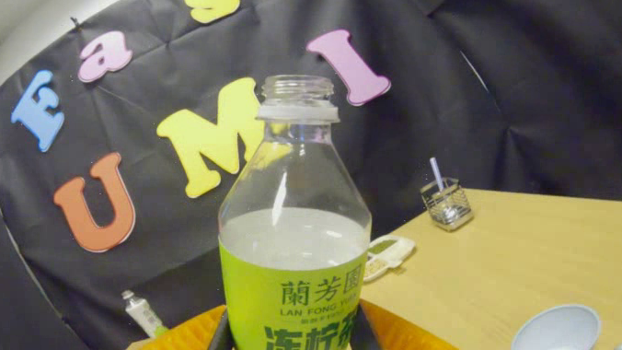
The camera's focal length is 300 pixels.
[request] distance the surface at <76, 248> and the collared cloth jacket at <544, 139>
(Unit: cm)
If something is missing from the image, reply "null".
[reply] null
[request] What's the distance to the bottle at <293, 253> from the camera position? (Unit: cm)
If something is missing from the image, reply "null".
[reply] 9.7 cm
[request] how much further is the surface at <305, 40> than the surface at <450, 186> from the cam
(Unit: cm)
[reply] 25.5 cm
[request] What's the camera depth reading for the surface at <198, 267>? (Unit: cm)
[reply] 74.9 cm
